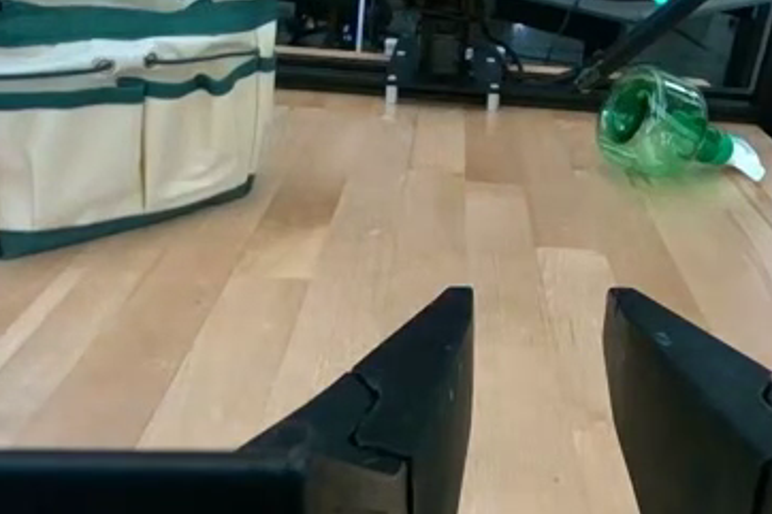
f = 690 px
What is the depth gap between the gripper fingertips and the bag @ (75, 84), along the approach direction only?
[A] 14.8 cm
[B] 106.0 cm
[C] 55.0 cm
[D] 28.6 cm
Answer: [D] 28.6 cm
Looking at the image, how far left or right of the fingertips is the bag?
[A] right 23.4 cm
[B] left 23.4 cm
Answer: [B] left 23.4 cm
